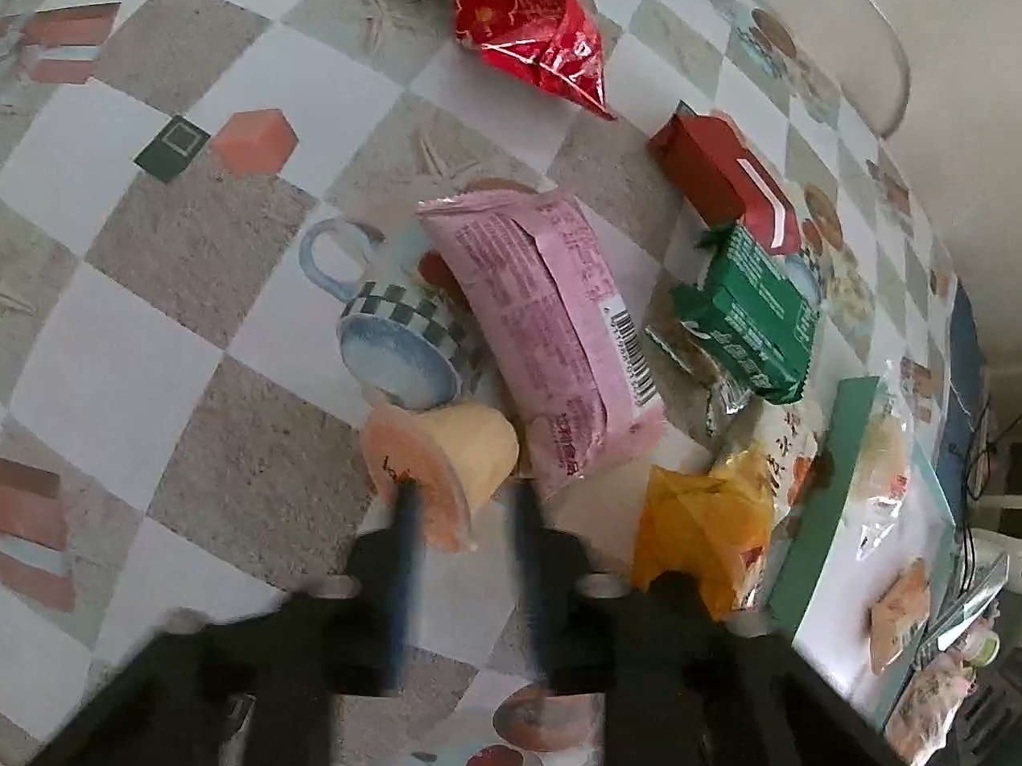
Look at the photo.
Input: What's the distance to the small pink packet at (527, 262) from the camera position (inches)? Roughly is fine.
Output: 6 in or so.
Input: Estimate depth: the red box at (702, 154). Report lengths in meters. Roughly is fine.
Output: I'd estimate 0.18 m.
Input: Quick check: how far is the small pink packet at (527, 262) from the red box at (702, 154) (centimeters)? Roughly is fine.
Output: Somewhere around 11 cm.
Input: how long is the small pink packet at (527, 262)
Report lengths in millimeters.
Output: Around 97 mm, longest side.
